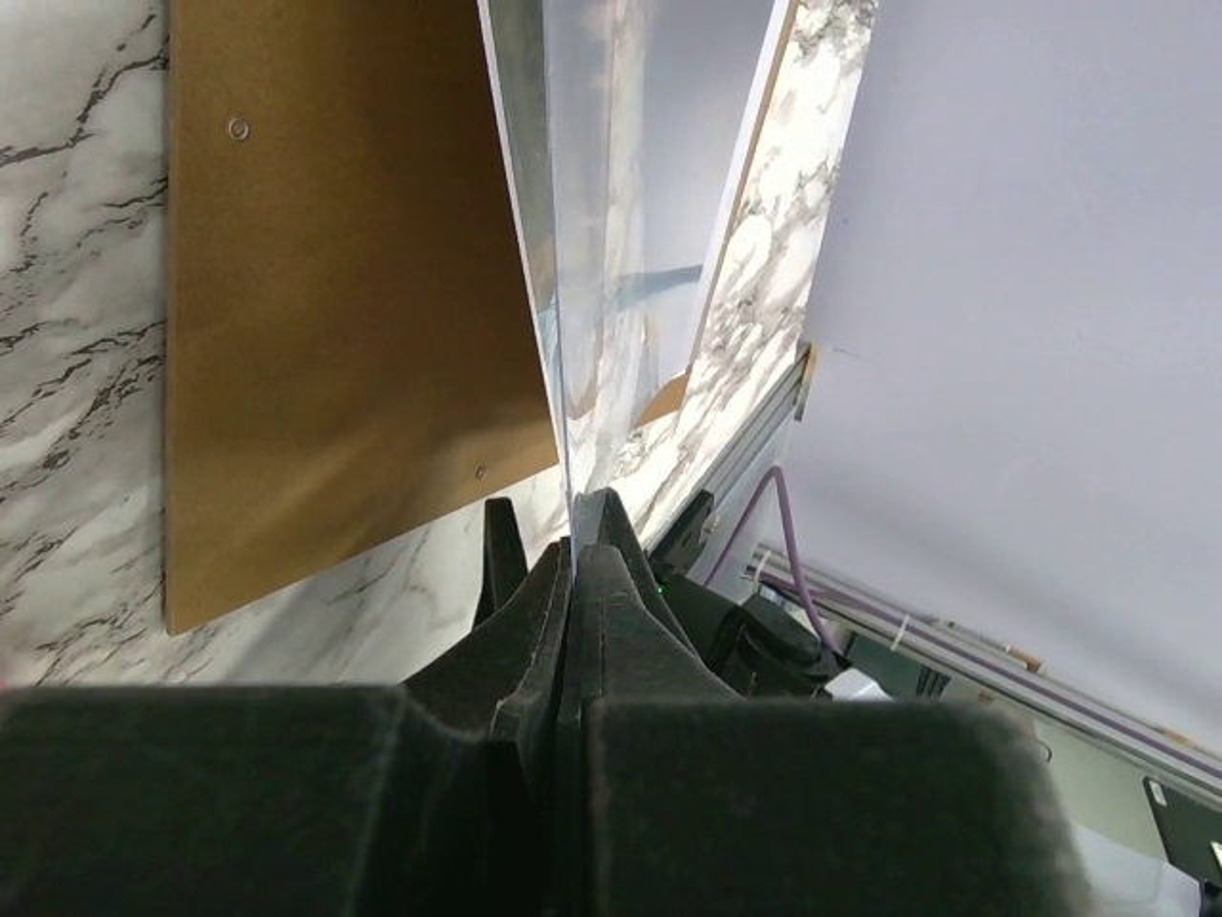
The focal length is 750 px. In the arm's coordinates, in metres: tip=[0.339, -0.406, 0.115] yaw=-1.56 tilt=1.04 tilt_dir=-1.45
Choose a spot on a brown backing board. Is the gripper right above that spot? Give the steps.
Brown backing board: at (358, 396)
Going straight down, the gripper lands at: (274, 415)
Gap right in the picture: about 0.024 m
Gap up in the picture: about -0.011 m, after correcting for the viewing angle (in raw pixels, the point is above the landing spot)
Picture right, in the arm's axes = (cos(yaw), sin(yaw)) = (cos(-1.56), sin(-1.56)) = (0.011, -1.000)
Picture up, in the arm's axes = (-sin(yaw), cos(yaw)) = (1.000, 0.011)
Move = gap right * picture right + gap up * picture up = 0.024 * (0.011, -1.000) + (-0.011) * (1.000, 0.011) = (-0.011, -0.024) m
Goal = tip + move = (0.339, -0.406) + (-0.011, -0.024) = (0.328, -0.430) m
Length of the move = sqrt((-0.011)^2 + (-0.024)^2) = 0.026 m
Lined up (within 0.02 m)? 0.026 >= 0.02, so no
